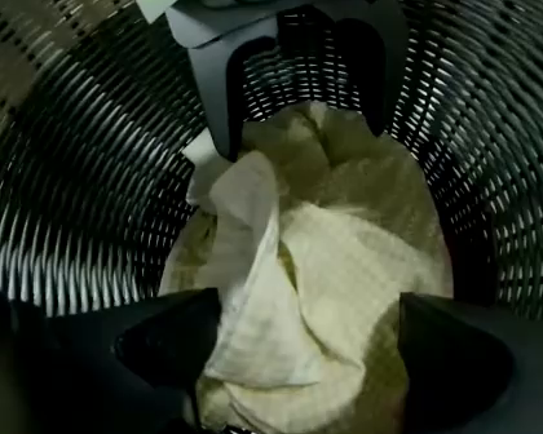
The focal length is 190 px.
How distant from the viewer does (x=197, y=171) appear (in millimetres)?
205

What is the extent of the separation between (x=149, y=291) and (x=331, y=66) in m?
0.31

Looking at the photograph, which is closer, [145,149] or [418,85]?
[418,85]

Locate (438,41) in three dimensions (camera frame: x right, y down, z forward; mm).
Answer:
(127, -140, 82)

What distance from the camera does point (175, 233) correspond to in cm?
22.8

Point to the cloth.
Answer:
[319,288]

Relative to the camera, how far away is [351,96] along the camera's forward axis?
7.62 inches

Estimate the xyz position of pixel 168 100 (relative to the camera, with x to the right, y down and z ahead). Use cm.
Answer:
(-11.1, -11.8, 17.6)

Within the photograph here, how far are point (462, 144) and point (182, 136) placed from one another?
0.937ft

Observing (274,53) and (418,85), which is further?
(274,53)

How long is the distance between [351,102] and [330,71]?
4.5 centimetres

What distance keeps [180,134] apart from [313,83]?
6.61 inches

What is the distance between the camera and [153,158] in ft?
0.62

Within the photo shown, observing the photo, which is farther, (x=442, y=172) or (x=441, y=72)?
(x=442, y=172)

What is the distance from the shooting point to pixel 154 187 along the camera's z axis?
0.20 metres

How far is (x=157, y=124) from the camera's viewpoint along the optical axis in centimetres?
18.0

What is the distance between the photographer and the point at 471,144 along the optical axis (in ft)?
0.34

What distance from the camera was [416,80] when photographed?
12.6cm
